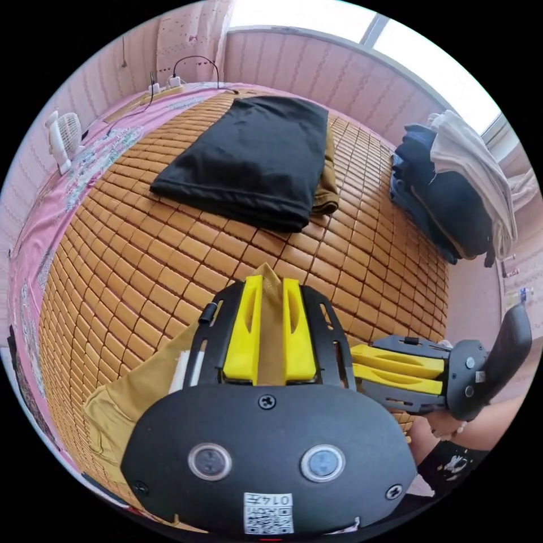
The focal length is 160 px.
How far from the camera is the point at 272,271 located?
0.734ft

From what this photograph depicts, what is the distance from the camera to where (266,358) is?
0.213 meters
